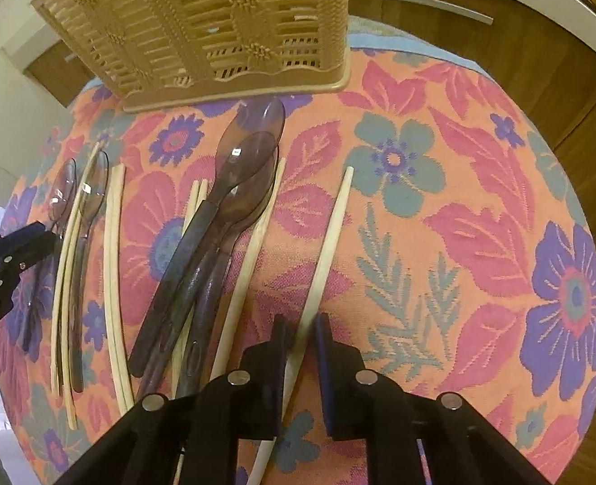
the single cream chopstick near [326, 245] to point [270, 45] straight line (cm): 11.9
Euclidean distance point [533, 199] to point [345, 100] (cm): 13.9
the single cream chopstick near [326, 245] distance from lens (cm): 13.5
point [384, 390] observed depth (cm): 6.7
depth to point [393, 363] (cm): 11.6
